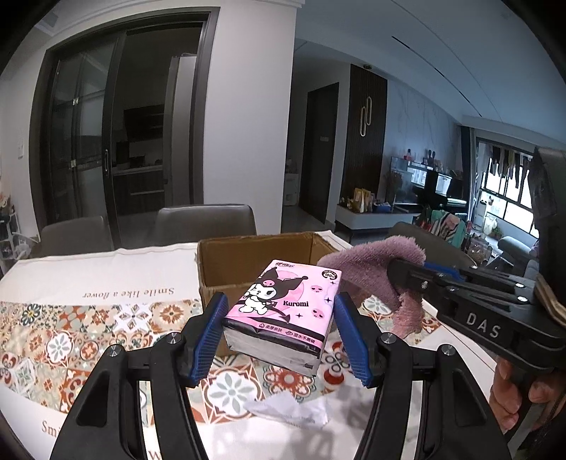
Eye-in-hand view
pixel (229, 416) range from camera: 22 centimeters.
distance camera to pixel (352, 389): 27 centimeters.
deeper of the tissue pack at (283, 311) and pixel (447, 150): Pixel (447, 150).
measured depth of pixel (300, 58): 209 centimeters.
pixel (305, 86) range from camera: 298 centimeters.
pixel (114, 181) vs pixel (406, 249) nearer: Pixel (406, 249).
